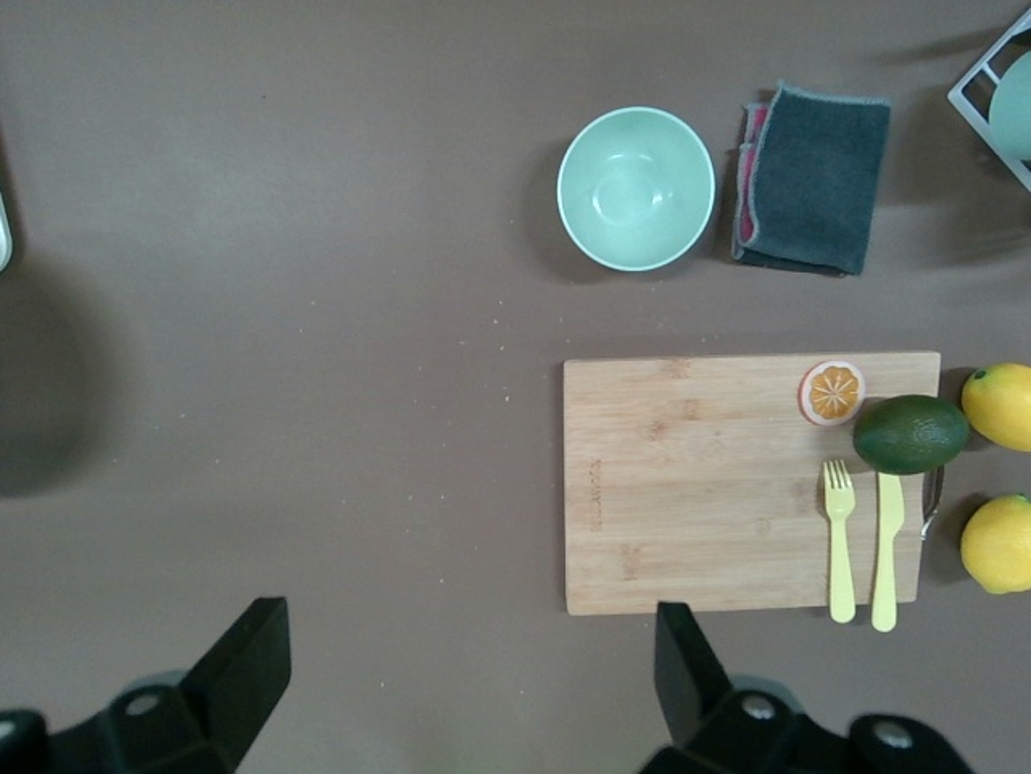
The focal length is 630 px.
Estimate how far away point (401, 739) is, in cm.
61.3
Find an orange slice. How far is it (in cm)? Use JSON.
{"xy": [832, 391], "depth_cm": 53.5}
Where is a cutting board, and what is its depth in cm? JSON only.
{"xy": [696, 455], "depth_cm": 54.7}
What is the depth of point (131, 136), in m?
0.509
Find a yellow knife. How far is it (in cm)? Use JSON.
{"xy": [890, 487], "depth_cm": 55.2}
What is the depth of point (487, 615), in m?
0.588
